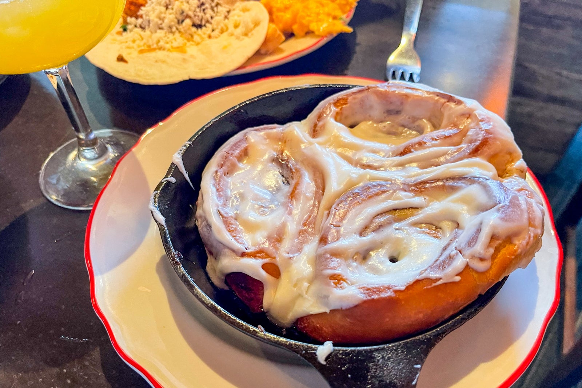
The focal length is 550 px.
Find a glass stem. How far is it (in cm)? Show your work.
Position in the image: (75, 114)
Edge pixels: (55, 68), (95, 158)
Apparent span = √((95 - 55)² + (158 - 68)²) = 98 px
Real span ≈ 6.3 cm
Depth = focal length × real span / apparent span = 550 × 6.3 / 98 = 35.4 cm
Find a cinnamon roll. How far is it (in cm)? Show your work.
Position in the image: (370, 214)
Edge pixels: (202, 237), (531, 191)
Apparent span = √((531 - 202)² + (237 - 191)²) = 332 px
Real span ≈ 15.2 cm
Depth = focal length × real span / apparent span = 550 × 15.2 / 332 = 25.2 cm
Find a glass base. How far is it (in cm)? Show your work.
Position in the image: (81, 172)
Edge pixels: (46, 196), (132, 132)
Apparent span = √((132 - 46)² + (196 - 132)²) = 107 px
Real span ≈ 7.1 cm
Depth = focal length × real span / apparent span = 550 × 7.1 / 107 = 36.5 cm
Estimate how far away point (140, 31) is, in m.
0.427
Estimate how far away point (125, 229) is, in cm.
29.6
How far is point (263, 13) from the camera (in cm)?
42.3
